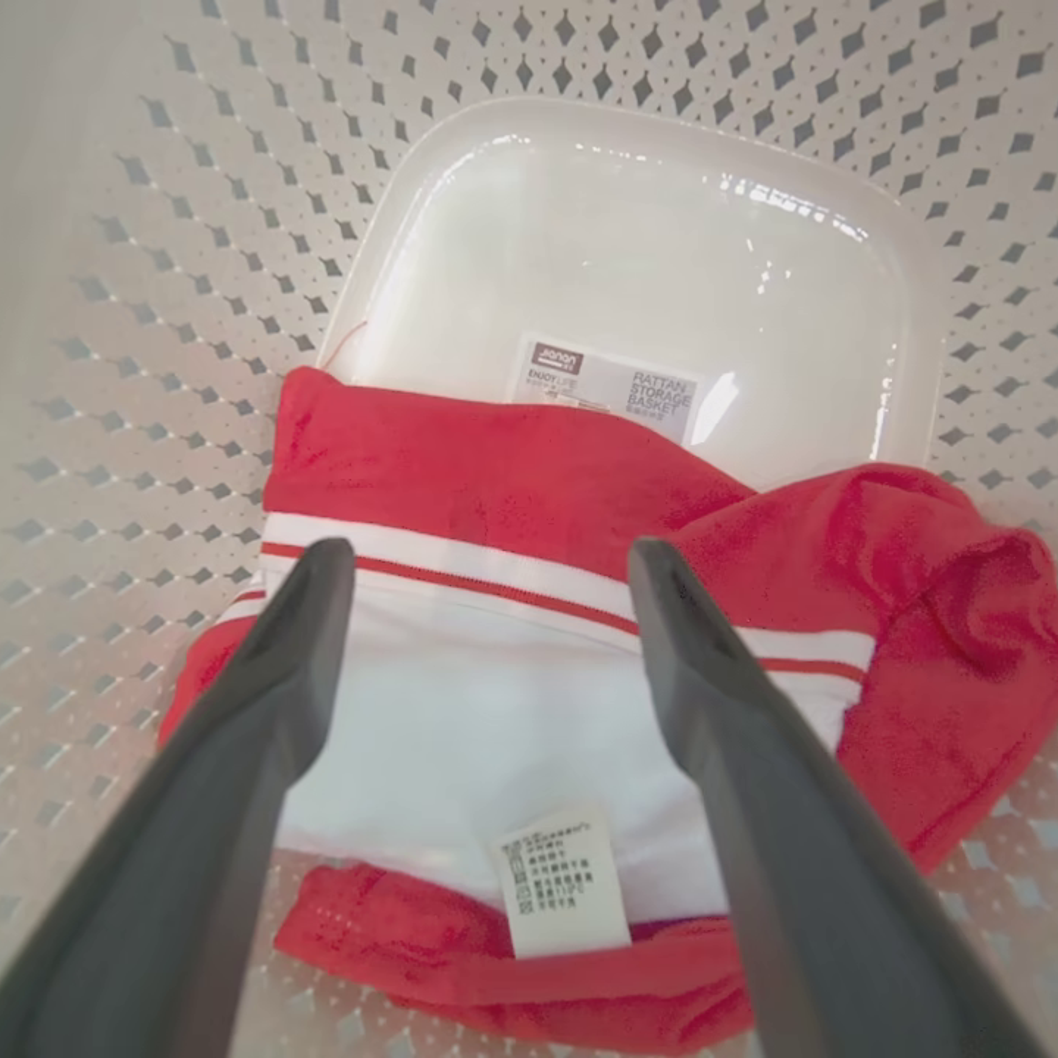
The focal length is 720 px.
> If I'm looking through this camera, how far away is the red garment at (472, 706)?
~0.170 meters.
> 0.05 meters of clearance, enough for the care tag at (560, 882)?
Yes.
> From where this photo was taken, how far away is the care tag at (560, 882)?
~0.160 meters.
